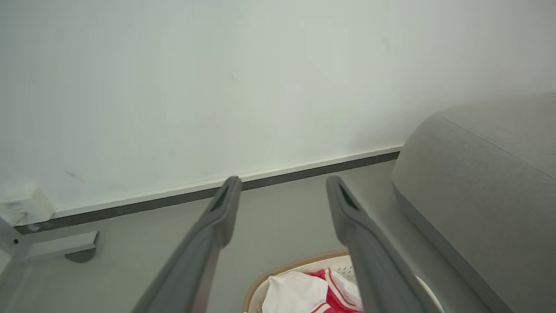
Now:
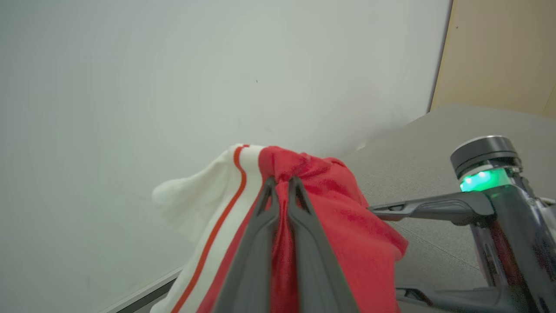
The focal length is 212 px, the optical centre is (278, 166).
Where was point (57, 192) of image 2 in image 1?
[144, 46]
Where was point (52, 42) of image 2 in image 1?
out of view
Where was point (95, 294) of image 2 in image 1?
[165, 169]
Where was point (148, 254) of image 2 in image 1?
[217, 145]
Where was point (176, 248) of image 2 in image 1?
[243, 148]
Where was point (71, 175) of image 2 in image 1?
[159, 30]
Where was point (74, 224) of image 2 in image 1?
[156, 89]
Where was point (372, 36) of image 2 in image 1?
out of view
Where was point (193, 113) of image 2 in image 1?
out of view
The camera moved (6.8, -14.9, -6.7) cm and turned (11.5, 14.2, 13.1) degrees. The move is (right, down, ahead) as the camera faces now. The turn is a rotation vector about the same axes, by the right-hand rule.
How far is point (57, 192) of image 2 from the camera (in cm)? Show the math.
Match in image 1: (144, 46)
Lens distortion: too large to triangulate
Depth ~ 45.2 cm
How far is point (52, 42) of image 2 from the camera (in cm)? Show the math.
Match in image 1: out of view, so can't triangulate
Depth ~ 37.4 cm
